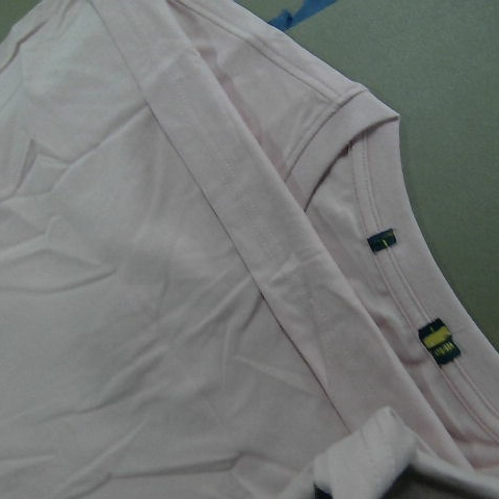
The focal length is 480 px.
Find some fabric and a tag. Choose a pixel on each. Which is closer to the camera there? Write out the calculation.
Fabric: at (193, 330), depth ≈ 24.5 cm
Tag: at (434, 335), depth ≈ 21.0 cm
Depths: 21.0 < 24.5
Answer: tag
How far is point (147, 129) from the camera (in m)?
0.27
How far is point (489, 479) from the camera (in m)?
0.19
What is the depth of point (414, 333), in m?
0.21
